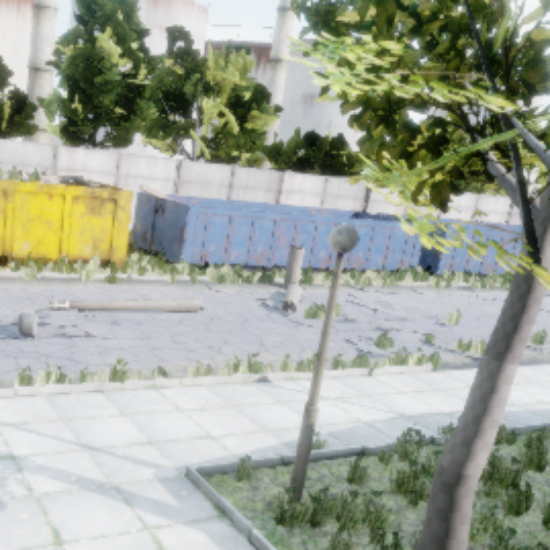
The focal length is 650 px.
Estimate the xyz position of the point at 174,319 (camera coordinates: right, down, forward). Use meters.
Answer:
(-2.57, 1.15, 16.19)

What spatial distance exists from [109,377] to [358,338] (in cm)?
790

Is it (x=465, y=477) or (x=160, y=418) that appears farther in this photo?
(x=160, y=418)

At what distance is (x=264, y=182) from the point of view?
33041 millimetres

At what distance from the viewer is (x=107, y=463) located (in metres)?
8.18

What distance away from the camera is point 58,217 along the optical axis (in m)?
20.1

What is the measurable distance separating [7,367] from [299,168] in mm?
29109

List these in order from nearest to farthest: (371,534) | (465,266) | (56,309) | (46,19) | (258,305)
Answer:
(371,534), (56,309), (258,305), (465,266), (46,19)

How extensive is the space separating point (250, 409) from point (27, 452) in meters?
4.10

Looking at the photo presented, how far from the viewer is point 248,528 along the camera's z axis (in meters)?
7.08

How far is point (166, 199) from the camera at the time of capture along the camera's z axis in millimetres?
24392

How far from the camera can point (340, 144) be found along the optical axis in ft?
132

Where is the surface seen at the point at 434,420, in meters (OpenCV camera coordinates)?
(2.73, 2.63, 12.14)

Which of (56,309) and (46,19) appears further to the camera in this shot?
(46,19)

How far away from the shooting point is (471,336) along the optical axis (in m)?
19.8

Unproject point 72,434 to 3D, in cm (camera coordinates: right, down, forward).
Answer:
(-289, 227, 880)

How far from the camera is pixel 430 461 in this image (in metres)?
9.59

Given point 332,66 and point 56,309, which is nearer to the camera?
point 332,66

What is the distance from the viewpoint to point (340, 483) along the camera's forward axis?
8918 mm

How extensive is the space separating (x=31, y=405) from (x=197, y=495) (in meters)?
3.34

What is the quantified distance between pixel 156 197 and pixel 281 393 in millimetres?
14688

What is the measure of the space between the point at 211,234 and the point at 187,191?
7.43 m

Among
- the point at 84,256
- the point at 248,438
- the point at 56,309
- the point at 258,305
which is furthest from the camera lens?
the point at 84,256
